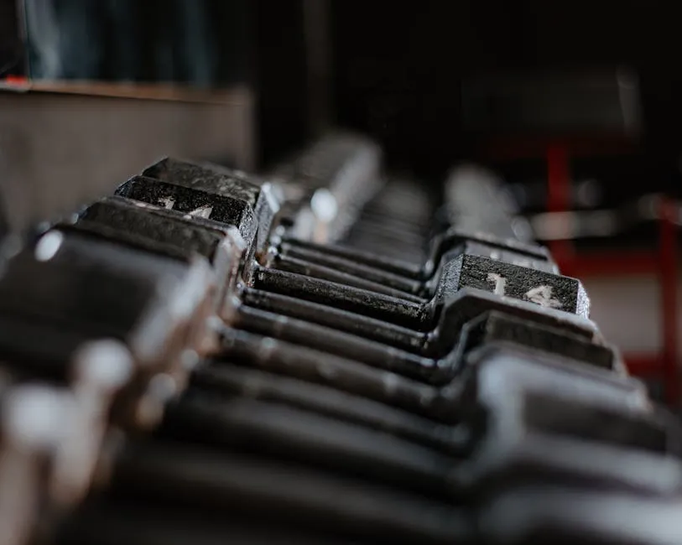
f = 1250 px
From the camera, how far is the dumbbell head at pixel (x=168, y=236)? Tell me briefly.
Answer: About 678 mm from the camera.
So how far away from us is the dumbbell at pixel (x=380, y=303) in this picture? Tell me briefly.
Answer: It's about 772 mm away.
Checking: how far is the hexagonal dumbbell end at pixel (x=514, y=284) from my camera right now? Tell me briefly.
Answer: The depth is 750 mm.
